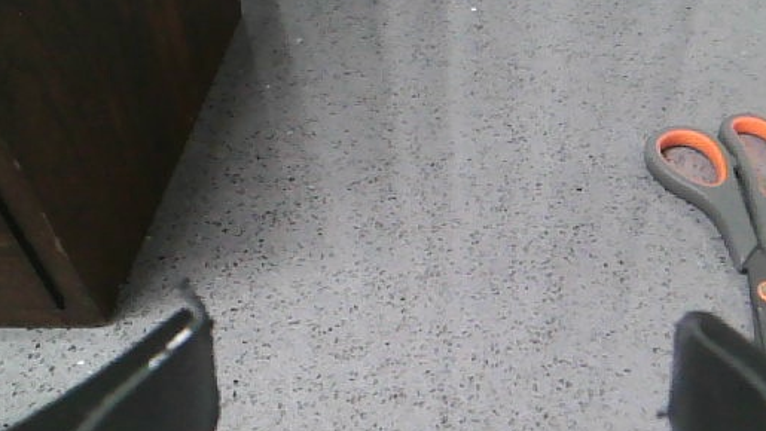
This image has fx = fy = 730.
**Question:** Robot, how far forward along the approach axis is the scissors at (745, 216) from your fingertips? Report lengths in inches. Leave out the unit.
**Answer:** 8.2

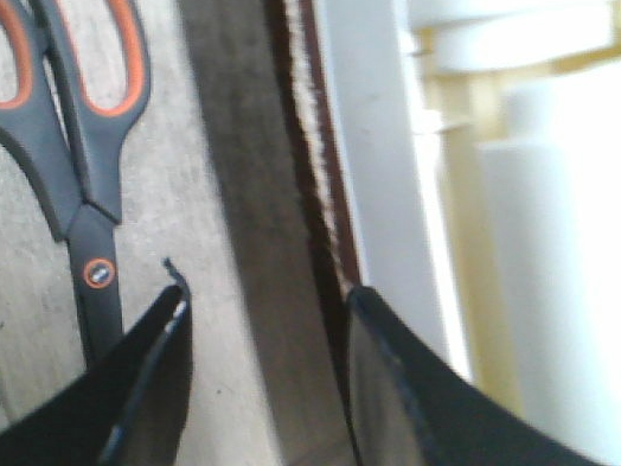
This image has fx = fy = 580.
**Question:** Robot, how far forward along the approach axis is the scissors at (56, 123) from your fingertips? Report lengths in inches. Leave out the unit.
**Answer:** 3.9

